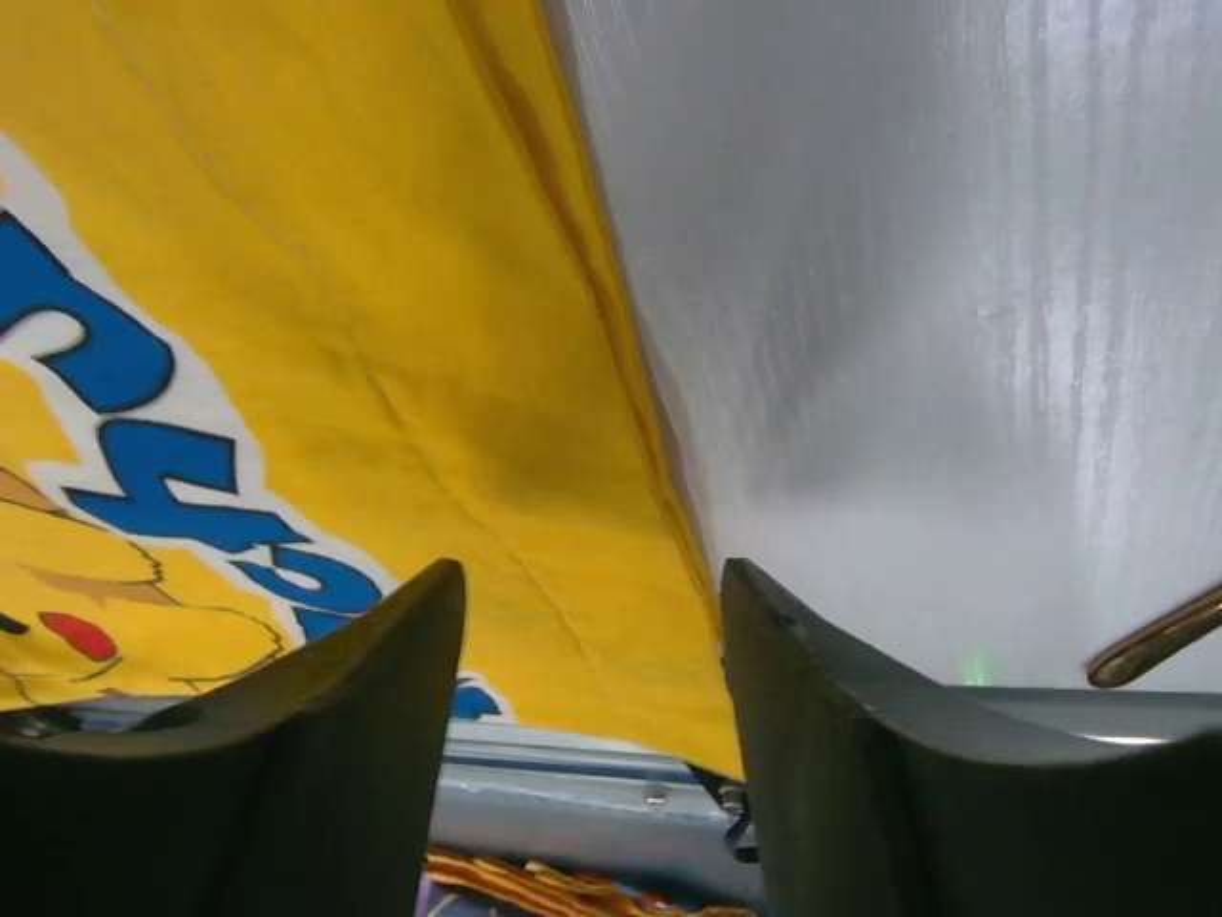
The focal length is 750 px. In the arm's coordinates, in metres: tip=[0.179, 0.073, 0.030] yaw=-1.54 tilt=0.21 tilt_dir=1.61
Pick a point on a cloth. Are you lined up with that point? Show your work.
Cloth: at (319, 352)
Going straight down, the gripper lands at: (611, 493)
Gap right in the picture: about -0.056 m
Gap up in the picture: about 0.032 m
Picture right, in the arm's axes = (cos(yaw), sin(yaw)) = (cos(-1.54), sin(-1.54)) = (0.031, -1.000)
Picture up, in the arm's axes = (-sin(yaw), cos(yaw)) = (1.000, 0.031)
Move = gap right * picture right + gap up * picture up = -0.056 * (0.031, -1.000) + 0.032 * (1.000, 0.031) = (0.030, 0.057) m
Goal = tip + move = (0.179, 0.073) + (0.030, 0.057) = (0.209, 0.130) m
Length of the move = sqrt(0.030^2 + 0.057^2) = 0.064 m
Lined up (within 0.02 m)? 0.064 >= 0.02, so no
